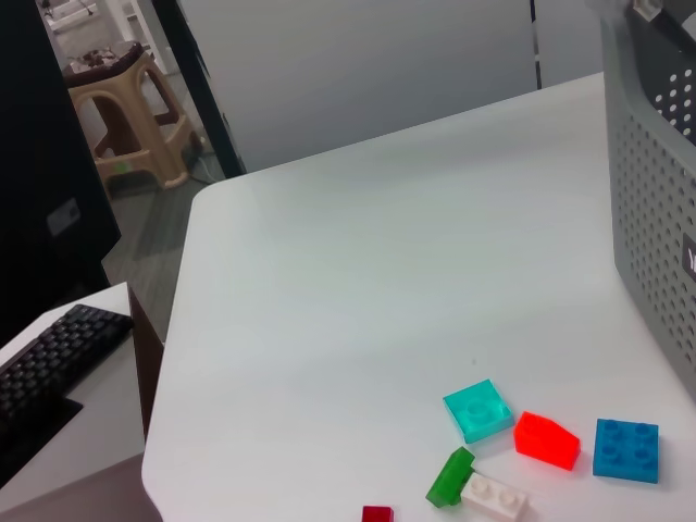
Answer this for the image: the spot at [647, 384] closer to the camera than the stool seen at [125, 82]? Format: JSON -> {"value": true}
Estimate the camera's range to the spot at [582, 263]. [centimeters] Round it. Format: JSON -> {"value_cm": 49}
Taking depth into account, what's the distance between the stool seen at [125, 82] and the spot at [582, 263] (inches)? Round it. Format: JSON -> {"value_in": 79}
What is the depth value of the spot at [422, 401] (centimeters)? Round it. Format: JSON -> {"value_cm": 42}
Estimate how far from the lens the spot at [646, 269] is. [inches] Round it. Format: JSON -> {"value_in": 15}
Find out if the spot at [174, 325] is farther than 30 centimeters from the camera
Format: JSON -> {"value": true}
